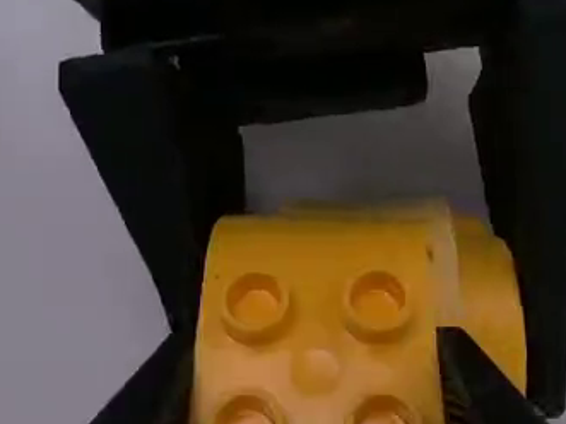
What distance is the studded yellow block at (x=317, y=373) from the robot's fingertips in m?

0.010 m.

